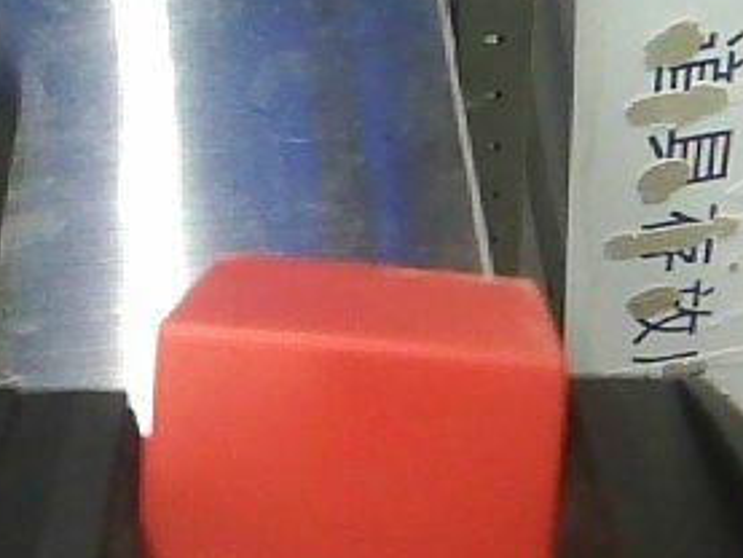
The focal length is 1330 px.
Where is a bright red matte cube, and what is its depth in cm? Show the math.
Pixel: (358, 441)
Endpoints: (144, 488), (553, 524)
Size in pixels = √((553 - 144)² + (524 - 488)²) = 411 px
True size ≈ 3.1 cm
Depth = focal length · true size / size in pixels = 1330 · 3.1 / 411 = 10.0 cm
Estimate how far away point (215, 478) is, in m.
0.10
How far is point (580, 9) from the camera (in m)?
0.86
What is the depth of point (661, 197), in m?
0.99
